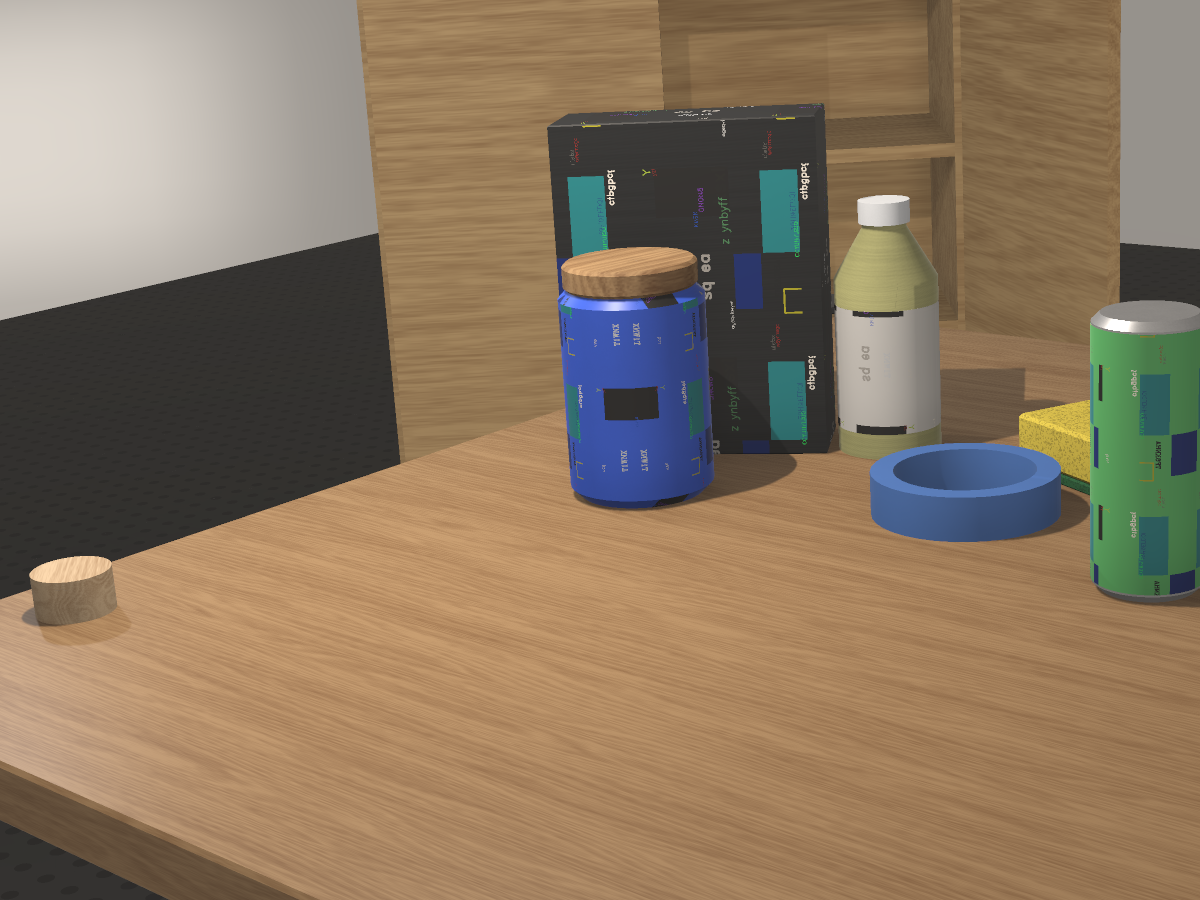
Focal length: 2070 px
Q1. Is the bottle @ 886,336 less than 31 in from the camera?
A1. No.

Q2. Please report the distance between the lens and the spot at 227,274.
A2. Estimated at 253.4 in.

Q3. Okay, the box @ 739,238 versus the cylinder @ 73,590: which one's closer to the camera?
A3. That would be the cylinder.

